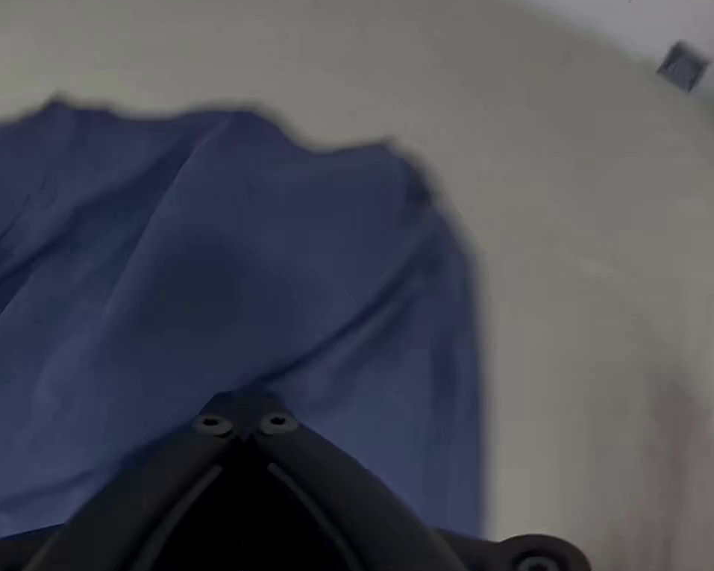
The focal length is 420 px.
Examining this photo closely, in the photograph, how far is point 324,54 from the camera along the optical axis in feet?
1.331

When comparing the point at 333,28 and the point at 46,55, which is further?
the point at 333,28

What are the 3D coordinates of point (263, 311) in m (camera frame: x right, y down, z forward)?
(-0.054, 0.016, 0.244)

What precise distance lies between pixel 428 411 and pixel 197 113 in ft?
0.909

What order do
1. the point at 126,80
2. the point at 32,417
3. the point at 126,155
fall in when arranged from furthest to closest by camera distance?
1. the point at 126,80
2. the point at 126,155
3. the point at 32,417

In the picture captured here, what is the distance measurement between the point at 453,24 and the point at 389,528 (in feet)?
2.284

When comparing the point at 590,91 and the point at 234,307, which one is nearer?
the point at 234,307

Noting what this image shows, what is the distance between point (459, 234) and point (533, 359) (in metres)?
0.116

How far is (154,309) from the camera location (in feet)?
0.716

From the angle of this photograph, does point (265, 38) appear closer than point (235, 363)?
No

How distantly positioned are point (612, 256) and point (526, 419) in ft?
0.770

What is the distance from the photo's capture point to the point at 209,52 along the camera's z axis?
0.349 metres

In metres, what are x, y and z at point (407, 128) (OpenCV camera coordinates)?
(0.053, -0.146, 0.389)

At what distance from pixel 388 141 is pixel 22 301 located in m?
0.316

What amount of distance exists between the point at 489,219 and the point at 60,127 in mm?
365

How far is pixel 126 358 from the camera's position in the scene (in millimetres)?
201

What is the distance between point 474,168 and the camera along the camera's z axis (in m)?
0.398

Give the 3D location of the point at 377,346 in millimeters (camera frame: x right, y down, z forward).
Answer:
(13, 38, 265)

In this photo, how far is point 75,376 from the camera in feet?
0.611

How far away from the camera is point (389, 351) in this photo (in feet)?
0.879

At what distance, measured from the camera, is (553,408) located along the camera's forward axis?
31.1 centimetres

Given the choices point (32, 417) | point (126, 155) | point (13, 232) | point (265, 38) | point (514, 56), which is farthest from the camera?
point (514, 56)

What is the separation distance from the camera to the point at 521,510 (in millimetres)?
266
